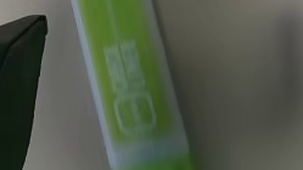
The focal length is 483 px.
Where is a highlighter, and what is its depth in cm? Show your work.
Position in the image: (124, 58)
Opposite edges: (90, 83), (166, 64)
Size in pixels = √((166 - 90)² + (83 - 64)²) = 78 px
Physical size ≈ 2.5 cm
Distance = focal length × physical size / size in pixels = 483 × 2.5 / 78 = 15.5 cm
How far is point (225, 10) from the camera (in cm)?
16.0
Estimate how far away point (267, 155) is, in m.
0.15
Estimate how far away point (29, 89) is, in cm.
11.3
